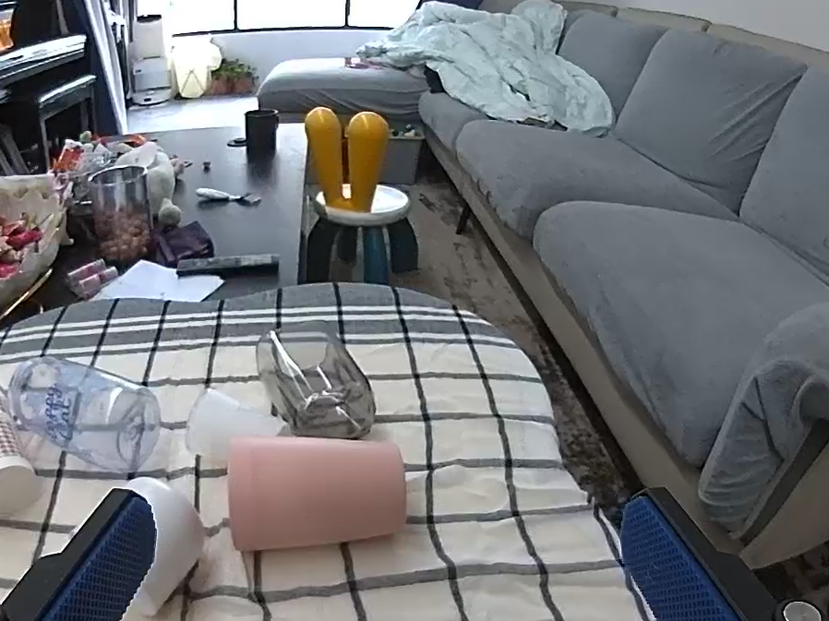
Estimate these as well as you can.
Measured across, the pink cup @ (294, 490) comes to 6.5 centimetres.
The physical length of the pink cup @ (294, 490) comes to roughly 10.4 centimetres.
Out of the pink cup @ (294, 490) and the blanket @ (504, 65), the one further from the camera is the blanket.
